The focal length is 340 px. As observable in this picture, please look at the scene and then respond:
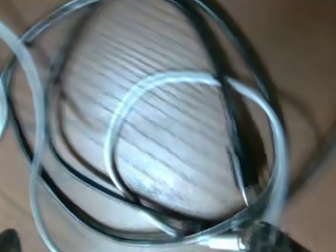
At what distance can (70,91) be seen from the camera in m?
0.183

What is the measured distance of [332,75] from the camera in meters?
0.149

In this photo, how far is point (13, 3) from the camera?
0.174 m

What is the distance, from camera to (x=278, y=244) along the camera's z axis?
9.2cm

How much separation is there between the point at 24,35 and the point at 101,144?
73mm

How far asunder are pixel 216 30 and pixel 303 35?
0.113 ft

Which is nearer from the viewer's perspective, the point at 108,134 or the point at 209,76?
the point at 209,76

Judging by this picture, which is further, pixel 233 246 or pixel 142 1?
pixel 233 246

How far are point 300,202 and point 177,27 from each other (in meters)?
0.103

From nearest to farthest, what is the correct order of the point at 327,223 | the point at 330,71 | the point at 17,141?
the point at 330,71, the point at 327,223, the point at 17,141

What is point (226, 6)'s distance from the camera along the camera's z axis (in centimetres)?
15.0

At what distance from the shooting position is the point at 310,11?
143 mm

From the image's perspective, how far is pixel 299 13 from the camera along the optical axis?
14.4 centimetres

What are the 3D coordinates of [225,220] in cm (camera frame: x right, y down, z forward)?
(3.1, 5.1, 18.6)

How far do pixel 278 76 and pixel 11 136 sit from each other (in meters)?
0.158

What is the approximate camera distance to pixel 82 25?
16.9 cm

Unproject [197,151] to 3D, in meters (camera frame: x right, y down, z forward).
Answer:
(0.014, 0.013, 0.176)

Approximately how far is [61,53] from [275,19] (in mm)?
105

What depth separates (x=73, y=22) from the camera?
16.9 centimetres

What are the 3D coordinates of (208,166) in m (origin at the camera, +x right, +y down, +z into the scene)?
(0.021, 0.021, 0.178)

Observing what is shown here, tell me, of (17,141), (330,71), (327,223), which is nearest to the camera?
(330,71)

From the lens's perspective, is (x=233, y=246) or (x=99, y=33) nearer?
(x=99, y=33)

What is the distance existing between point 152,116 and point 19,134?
8.9 cm
